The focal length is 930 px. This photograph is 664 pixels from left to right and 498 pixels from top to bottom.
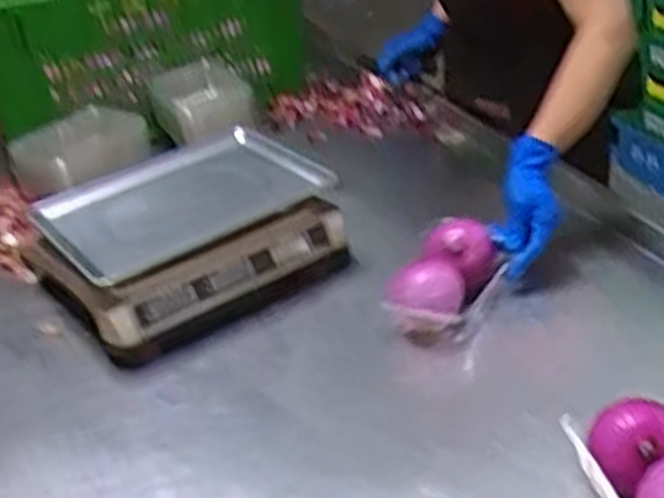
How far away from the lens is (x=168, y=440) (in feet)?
3.121

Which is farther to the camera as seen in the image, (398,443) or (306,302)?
(306,302)

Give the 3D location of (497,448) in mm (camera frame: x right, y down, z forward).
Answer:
(165, 199, 928)

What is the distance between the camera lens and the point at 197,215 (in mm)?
1085

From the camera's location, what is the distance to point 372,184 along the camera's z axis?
1.445 m

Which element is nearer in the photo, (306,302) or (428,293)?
(428,293)

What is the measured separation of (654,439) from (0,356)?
0.705 meters

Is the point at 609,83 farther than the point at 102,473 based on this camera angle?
Yes

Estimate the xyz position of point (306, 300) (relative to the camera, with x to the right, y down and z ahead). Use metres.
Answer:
(-0.032, 0.063, 1.145)

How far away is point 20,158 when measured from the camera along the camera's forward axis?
1311 millimetres

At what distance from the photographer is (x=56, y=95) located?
138.5 cm

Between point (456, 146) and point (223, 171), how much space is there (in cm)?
46.3

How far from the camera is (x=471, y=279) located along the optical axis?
108.4 cm

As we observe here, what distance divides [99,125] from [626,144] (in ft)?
5.362

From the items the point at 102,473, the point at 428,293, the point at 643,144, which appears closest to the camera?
the point at 102,473

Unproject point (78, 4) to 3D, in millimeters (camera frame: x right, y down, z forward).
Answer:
(-350, -337, 1288)

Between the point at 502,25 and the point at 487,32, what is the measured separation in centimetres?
2.7

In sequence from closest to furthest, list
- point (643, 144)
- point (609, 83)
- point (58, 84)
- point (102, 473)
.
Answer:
point (102, 473) < point (609, 83) < point (58, 84) < point (643, 144)

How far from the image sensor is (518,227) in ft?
3.537

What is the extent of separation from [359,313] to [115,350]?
0.280 m

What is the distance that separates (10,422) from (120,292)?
6.95 inches

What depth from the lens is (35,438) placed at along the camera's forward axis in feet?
3.186

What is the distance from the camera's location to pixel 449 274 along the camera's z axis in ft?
3.442
